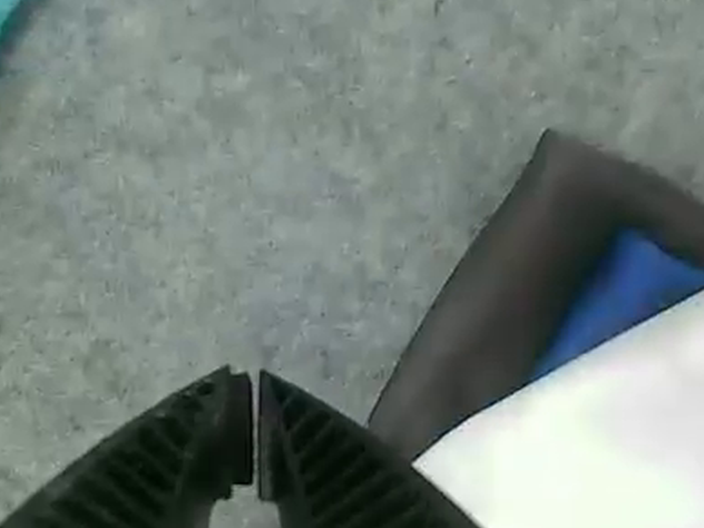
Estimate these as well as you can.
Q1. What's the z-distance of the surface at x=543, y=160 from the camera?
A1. The camera is 20.4 cm from the surface at x=543, y=160.

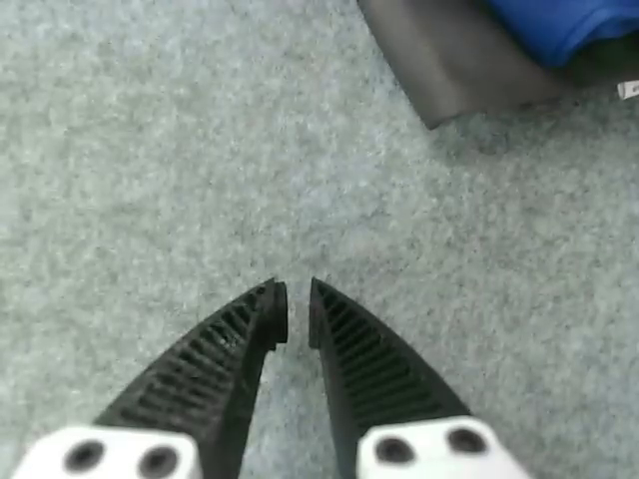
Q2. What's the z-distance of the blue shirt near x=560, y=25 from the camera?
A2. The camera is 11.2 cm from the blue shirt near x=560, y=25.

